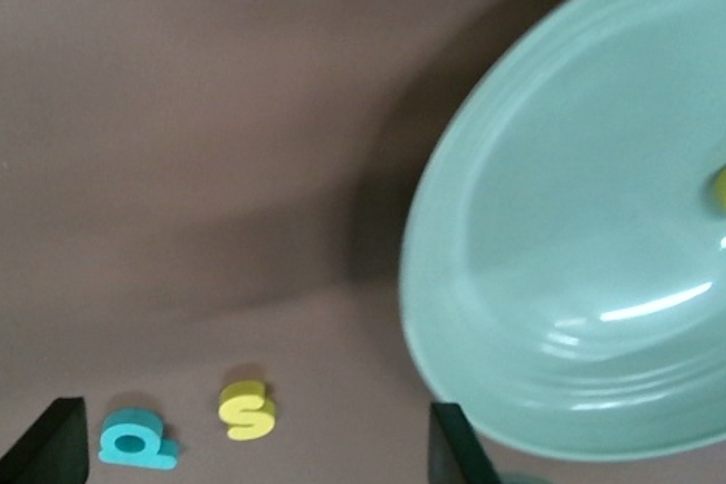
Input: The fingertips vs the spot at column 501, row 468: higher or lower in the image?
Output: higher
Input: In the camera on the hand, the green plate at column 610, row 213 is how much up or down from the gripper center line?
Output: up: 2 in
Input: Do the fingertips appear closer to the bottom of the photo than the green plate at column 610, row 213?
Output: yes
